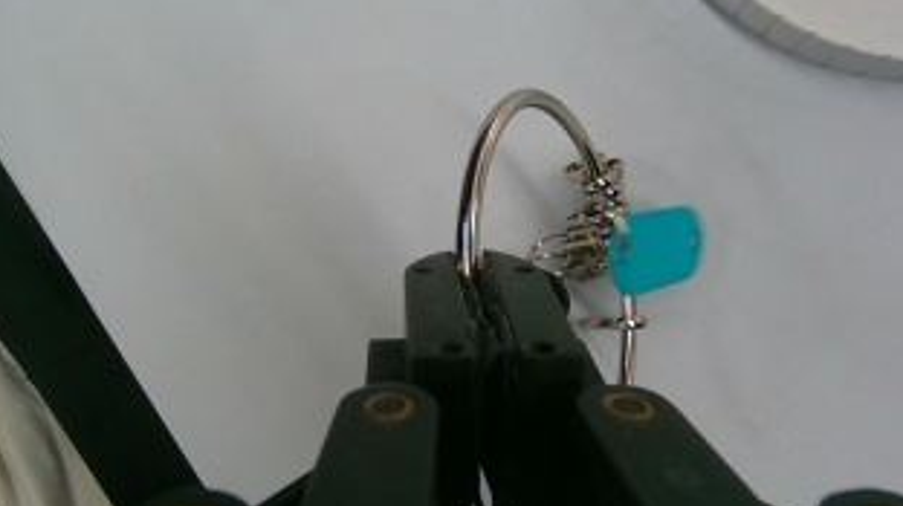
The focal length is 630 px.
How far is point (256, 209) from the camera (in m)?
0.233
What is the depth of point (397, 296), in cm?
22.2
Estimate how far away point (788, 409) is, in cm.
19.5
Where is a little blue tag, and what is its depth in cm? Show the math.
Pixel: (652, 261)
Edge pixels: (608, 258), (702, 242)
Span in pixels = sqrt((702 - 608)^2 + (258 - 242)^2) = 95 px
True span ≈ 2.9 cm
Depth = focal length * true span / span in pixels = 630 * 2.9 / 95 = 19.2 cm
